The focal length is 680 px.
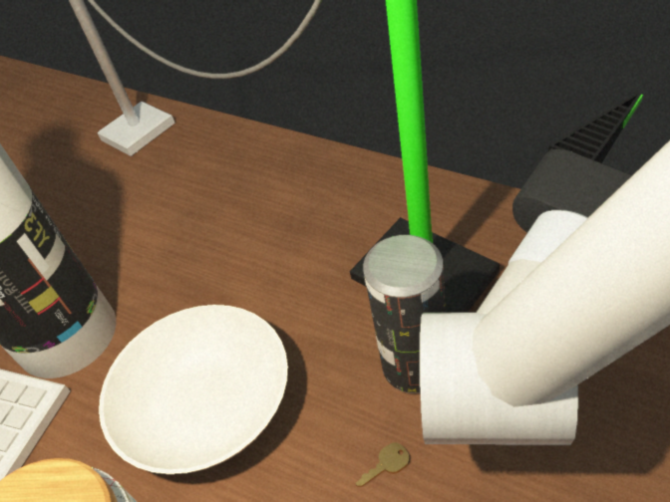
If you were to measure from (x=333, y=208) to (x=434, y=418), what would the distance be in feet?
1.08

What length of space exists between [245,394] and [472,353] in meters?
0.23

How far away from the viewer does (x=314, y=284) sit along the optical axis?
61.7 cm

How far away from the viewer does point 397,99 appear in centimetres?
45.5

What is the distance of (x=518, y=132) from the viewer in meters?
1.72

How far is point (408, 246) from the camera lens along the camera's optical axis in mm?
452

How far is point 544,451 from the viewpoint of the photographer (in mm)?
481

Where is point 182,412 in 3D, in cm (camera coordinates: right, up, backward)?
(-12.0, -12.9, -54.6)

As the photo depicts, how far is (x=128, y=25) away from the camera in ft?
7.81

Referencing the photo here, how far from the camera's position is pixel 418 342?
470 mm

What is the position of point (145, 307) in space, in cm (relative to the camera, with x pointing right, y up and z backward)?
(-17.2, -5.1, -63.0)

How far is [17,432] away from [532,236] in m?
0.42

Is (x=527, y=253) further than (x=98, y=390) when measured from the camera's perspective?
No

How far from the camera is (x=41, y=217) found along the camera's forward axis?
20.36 inches

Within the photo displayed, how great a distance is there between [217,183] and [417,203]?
281mm

